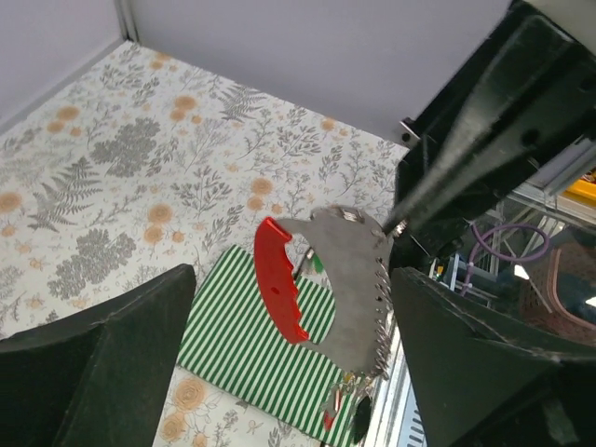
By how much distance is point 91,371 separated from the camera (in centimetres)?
7.3

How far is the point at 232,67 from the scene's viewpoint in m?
0.847

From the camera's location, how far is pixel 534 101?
0.559 ft

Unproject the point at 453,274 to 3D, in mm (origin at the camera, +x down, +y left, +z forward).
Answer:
(80, -265, 626)

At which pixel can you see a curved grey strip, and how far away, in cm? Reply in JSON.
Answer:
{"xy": [346, 270], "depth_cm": 18.3}

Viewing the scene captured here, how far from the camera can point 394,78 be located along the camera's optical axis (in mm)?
728

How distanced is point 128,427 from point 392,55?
75.0 cm

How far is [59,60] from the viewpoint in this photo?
72.8 cm

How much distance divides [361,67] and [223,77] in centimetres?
31.1

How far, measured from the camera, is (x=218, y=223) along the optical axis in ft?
2.001

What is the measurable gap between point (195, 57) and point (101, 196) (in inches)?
17.72

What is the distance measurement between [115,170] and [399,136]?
56.0cm

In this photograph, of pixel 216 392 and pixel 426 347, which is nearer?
pixel 426 347

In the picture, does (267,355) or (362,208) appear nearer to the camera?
(267,355)

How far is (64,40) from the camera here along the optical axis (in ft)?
2.377

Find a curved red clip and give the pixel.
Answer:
[277, 278]

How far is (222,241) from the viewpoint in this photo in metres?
0.593

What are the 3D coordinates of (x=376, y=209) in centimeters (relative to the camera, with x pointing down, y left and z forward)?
(-3.6, -14.3, 67.7)
